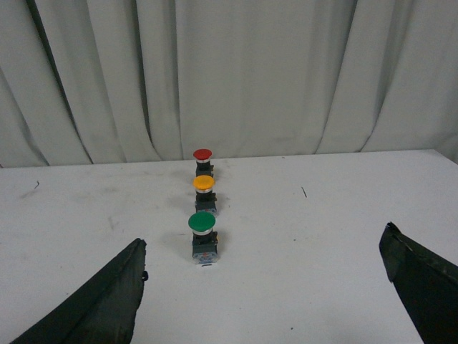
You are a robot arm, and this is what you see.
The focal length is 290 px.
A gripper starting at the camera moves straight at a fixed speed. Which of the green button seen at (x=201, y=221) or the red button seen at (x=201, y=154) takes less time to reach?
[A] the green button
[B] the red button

A

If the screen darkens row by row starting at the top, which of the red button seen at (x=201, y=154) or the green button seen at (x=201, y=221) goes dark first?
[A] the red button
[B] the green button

A

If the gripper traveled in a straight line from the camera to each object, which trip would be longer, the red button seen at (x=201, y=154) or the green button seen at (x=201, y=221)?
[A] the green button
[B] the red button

B

